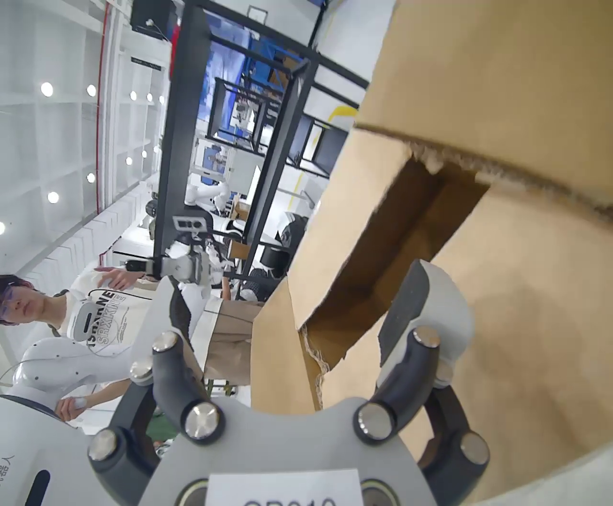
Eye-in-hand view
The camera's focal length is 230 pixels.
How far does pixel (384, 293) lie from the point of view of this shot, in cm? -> 37.1 centimetres.
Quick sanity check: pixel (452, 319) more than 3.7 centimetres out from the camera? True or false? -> True.
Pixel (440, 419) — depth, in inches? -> 2.9 inches.
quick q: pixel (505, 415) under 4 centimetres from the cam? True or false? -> False.
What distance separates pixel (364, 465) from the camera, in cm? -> 5.2 centimetres.
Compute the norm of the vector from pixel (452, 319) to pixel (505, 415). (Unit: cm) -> 6.5 centimetres.
